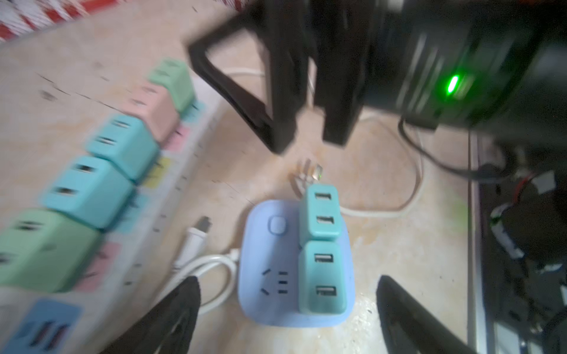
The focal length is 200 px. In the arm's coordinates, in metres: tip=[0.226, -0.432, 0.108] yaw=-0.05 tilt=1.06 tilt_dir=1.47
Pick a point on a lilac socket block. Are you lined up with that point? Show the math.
Lilac socket block: at (261, 254)
Spot straight below the gripper: (277, 300)
Offset right in the picture ≈ -0.015 m
Offset up in the picture ≈ 0.032 m
Picture right, in the arm's axes = (cos(yaw), sin(yaw)) = (cos(-0.05), sin(-0.05)) = (0.999, -0.050)
Picture up, in the arm's axes = (-sin(yaw), cos(yaw)) = (0.050, 0.999)
Move = offset right × picture right + offset up × picture up = -0.015 × (0.999, -0.050) + 0.032 × (0.050, 0.999) = (-0.013, 0.033) m
New position = tip + move = (0.226, -0.432) + (-0.013, 0.033) = (0.213, -0.399) m
Distance to move = √((-0.013)² + 0.033²) = 0.035 m
Lined up (within 0.02 m)? 0.035 ≥ 0.02, so no
